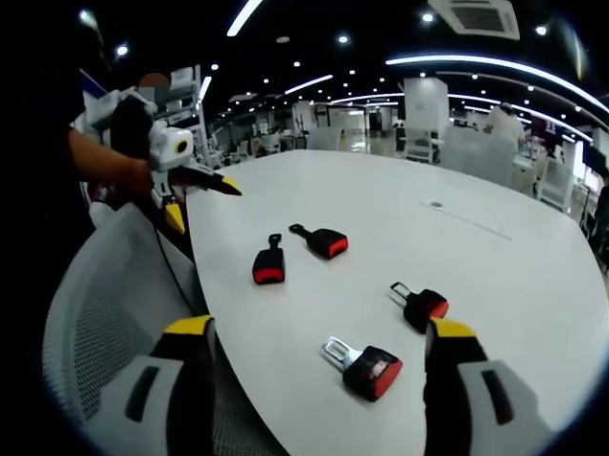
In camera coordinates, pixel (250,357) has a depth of 7.8 inches.
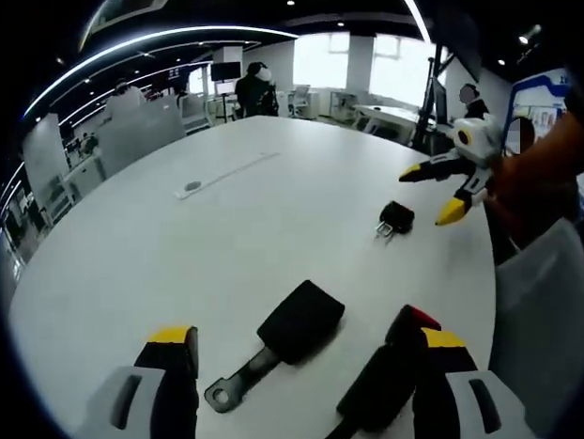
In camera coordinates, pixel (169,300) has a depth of 7.8 inches.
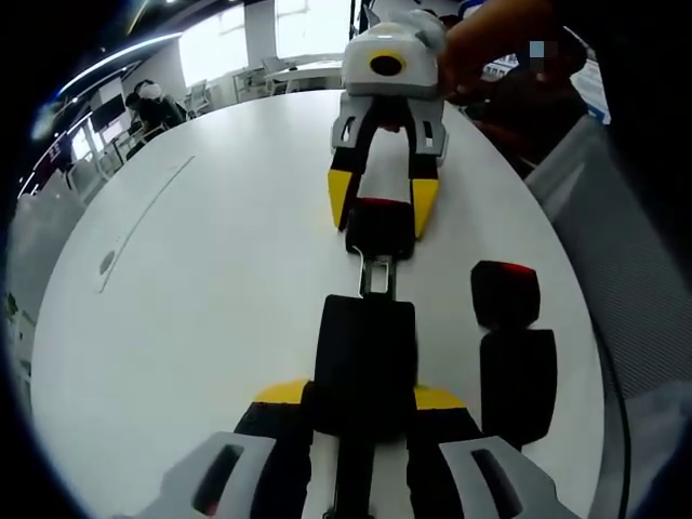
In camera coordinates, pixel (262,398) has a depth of 3.2 inches.
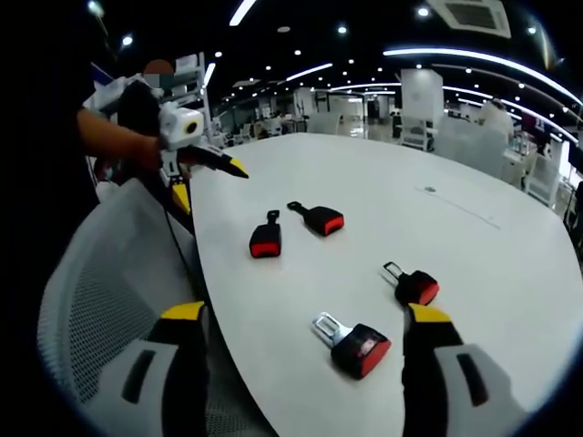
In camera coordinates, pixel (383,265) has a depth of 9.9 inches.
